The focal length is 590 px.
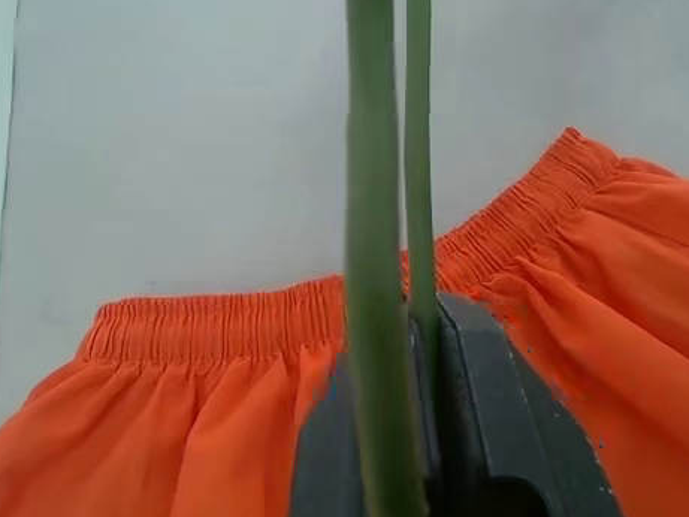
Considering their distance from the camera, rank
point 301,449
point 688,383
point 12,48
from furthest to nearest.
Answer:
point 12,48 > point 688,383 > point 301,449

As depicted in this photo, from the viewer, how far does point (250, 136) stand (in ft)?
1.006

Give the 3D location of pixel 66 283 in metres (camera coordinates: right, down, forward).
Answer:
(-0.133, 0.012, 0.281)

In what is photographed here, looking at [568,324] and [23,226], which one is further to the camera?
[23,226]

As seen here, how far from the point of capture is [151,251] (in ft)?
0.921

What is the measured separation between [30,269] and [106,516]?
0.149 metres

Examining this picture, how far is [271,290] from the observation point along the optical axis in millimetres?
255

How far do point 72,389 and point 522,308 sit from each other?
161mm

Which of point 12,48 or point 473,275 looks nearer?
point 473,275

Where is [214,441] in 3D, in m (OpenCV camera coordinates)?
(-0.044, 0.062, 0.197)

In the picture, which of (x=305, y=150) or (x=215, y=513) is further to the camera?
(x=305, y=150)

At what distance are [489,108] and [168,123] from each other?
0.171 meters

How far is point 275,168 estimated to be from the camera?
29.1cm

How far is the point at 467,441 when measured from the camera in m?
0.062

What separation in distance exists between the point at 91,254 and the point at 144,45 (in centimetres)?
15.2

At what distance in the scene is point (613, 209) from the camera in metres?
0.216

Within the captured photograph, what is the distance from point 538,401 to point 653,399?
5.35 inches

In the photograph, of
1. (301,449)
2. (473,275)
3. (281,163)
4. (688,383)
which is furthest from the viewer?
(281,163)

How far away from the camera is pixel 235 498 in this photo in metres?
0.186

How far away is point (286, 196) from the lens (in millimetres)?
281

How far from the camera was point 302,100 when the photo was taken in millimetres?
312

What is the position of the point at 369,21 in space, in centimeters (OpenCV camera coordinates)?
(0.3, -2.5, 6.2)
